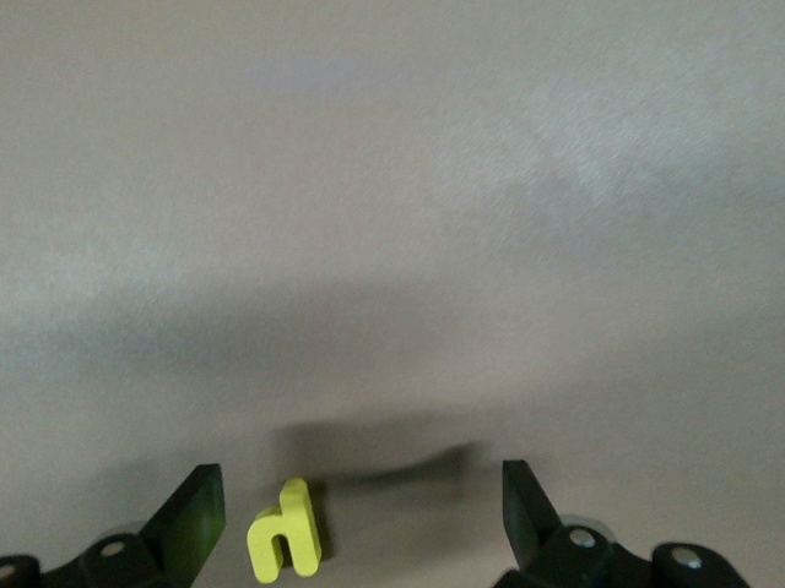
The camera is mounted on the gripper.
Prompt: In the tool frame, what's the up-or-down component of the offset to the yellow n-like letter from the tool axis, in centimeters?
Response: 1.9 cm down

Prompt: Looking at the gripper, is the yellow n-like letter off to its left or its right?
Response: left

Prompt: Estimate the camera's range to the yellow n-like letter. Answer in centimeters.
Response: 16.5 cm

